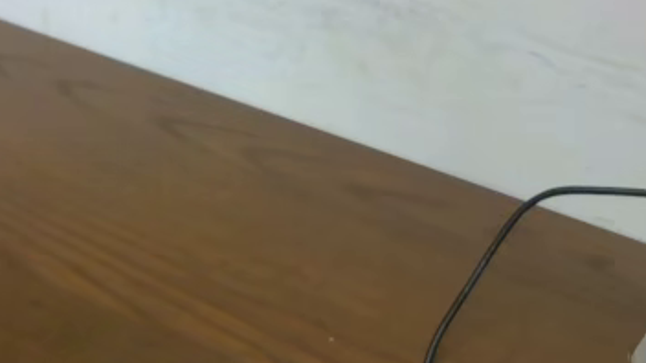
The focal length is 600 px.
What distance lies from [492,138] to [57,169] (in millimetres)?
392

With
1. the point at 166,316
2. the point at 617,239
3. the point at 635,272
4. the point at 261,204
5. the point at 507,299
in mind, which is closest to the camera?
the point at 166,316

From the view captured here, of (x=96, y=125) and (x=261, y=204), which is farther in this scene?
(x=96, y=125)

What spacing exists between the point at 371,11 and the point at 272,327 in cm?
35.0

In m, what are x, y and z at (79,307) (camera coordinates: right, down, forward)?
(-0.137, 0.072, 0.345)

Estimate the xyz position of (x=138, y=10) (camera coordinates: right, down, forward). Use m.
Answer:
(-0.195, -0.182, 0.673)

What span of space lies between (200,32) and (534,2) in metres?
0.341

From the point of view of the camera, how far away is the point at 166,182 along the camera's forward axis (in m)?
0.488

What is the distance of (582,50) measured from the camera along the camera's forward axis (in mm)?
538

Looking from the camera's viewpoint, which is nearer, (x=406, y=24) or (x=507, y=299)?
(x=507, y=299)

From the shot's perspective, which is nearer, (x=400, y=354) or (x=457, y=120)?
(x=400, y=354)

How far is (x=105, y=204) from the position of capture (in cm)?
44.1

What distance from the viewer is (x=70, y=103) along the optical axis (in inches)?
22.67

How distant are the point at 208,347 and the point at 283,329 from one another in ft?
0.157

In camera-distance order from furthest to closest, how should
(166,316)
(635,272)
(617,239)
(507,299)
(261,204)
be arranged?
(617,239) → (635,272) → (261,204) → (507,299) → (166,316)

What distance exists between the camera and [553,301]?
44.7 cm

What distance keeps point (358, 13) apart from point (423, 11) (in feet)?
0.208

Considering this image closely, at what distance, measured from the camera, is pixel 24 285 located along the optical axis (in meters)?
0.352

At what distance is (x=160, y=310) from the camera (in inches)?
13.95

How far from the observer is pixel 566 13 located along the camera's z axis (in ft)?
1.748

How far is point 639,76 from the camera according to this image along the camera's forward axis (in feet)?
1.735

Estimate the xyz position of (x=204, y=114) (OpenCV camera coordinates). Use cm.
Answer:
(-11.7, -6.6, 62.1)

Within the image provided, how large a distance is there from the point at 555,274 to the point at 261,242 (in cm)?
24.8
